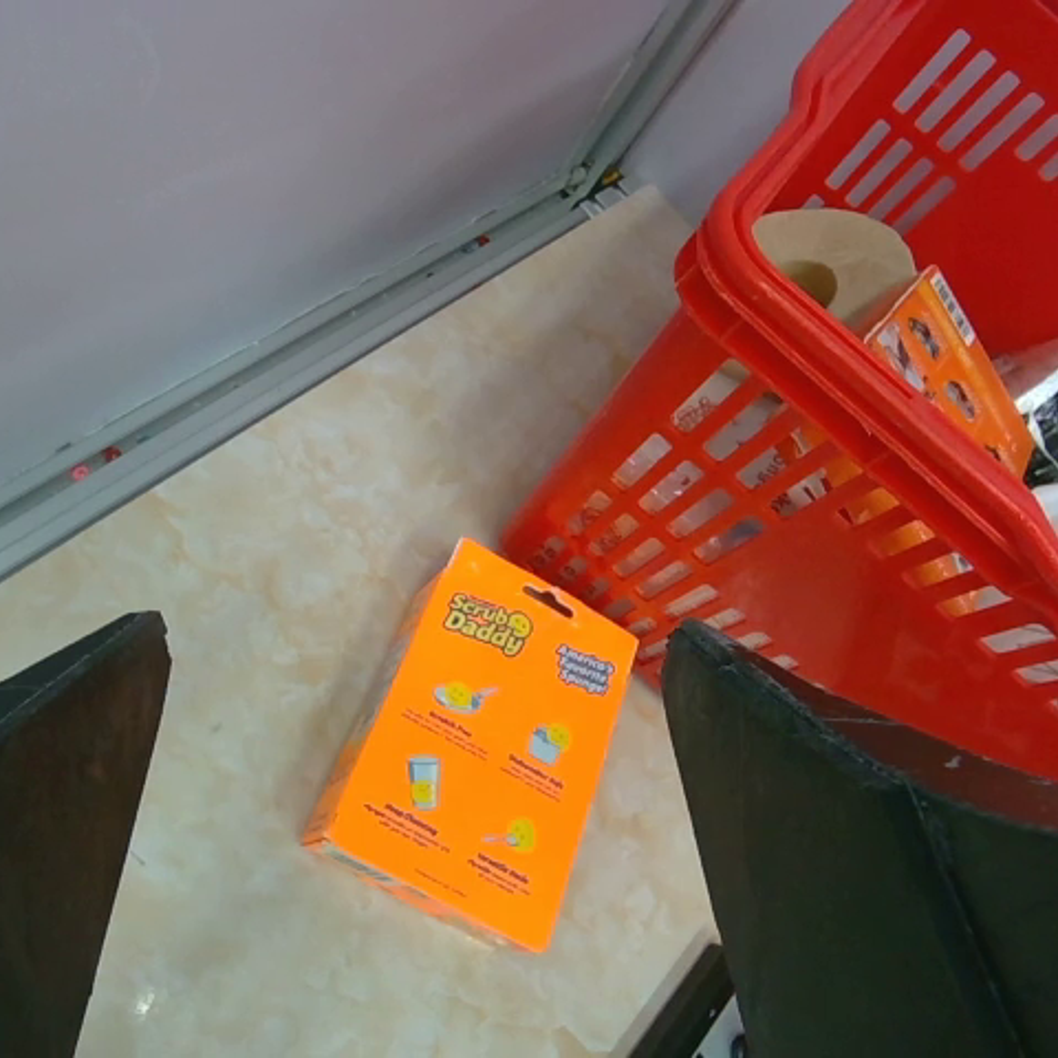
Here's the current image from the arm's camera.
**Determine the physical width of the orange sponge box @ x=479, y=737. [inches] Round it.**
4 in wide.

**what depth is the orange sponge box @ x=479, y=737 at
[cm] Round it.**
37 cm.

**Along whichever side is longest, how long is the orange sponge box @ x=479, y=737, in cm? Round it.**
It measures roughly 15 cm.

